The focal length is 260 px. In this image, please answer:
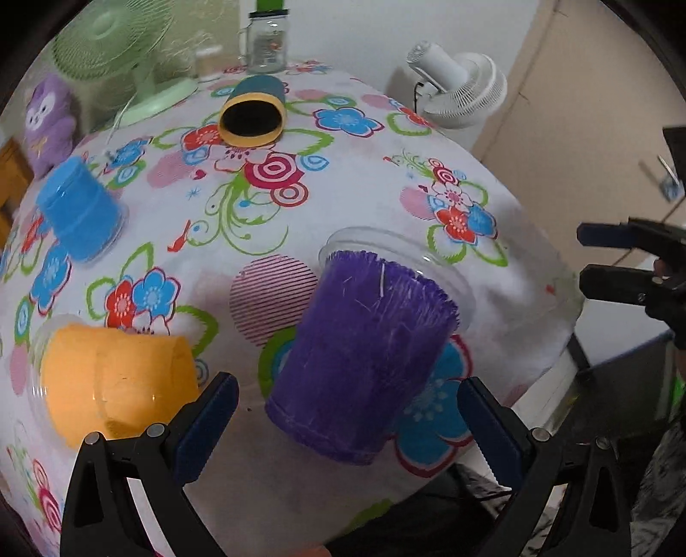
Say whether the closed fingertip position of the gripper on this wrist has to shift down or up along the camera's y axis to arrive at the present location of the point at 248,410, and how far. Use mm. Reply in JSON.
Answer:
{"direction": "down", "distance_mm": 24}

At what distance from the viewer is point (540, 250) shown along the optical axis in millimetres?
211

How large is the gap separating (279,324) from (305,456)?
2.96 inches

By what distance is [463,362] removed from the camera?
0.495 ft

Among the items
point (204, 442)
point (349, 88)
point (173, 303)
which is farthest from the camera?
point (349, 88)

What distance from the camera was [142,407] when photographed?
7.4 cm

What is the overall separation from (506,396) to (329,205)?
0.615 feet

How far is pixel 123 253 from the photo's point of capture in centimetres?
15.4

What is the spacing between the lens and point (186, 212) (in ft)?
0.58

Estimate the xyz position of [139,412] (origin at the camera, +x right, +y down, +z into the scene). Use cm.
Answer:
(-8.1, 4.5, 7.3)

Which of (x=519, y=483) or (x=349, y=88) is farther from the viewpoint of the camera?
(x=349, y=88)

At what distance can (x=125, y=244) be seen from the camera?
0.16 m

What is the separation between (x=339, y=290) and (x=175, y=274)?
4.99 inches

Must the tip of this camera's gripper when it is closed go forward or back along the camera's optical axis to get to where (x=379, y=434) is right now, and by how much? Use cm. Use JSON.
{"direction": "back", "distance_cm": 3.9}

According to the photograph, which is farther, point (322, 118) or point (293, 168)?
point (322, 118)

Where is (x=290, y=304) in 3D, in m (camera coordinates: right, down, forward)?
(-0.033, 0.003, 0.154)

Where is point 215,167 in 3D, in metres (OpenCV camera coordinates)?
(-0.122, -0.123, 0.202)

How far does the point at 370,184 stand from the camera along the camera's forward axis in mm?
209

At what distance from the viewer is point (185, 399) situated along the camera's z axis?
9.6 centimetres

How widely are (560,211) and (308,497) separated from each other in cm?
121.7

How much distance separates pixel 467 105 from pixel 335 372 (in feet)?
2.34

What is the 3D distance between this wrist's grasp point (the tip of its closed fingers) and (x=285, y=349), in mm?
36

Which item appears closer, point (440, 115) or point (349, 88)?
point (349, 88)

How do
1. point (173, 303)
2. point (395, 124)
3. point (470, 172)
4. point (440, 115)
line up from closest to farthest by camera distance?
point (173, 303)
point (470, 172)
point (395, 124)
point (440, 115)

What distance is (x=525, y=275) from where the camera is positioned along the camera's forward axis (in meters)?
0.19

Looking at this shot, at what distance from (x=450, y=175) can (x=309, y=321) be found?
0.748 ft

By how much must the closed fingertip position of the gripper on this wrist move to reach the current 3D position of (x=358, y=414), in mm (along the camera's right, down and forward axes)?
(5, 6, -43)
